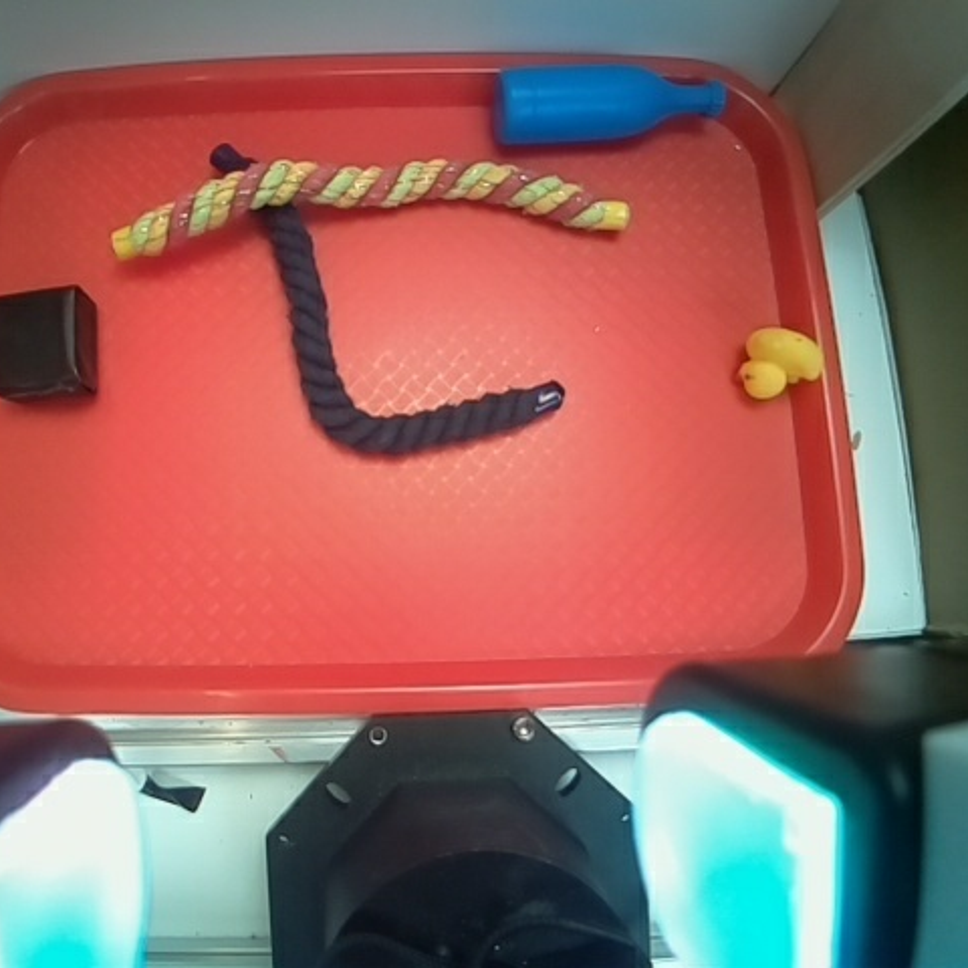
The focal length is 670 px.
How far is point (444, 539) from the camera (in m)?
0.293
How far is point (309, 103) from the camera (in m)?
0.314
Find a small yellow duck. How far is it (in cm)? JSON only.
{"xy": [779, 361], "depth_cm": 29.4}
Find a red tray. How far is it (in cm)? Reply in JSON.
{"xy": [390, 563], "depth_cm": 29.2}
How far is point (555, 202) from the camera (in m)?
0.302
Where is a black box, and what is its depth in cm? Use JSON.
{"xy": [43, 341], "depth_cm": 27.9}
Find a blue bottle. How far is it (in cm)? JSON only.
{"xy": [601, 105], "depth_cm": 29.7}
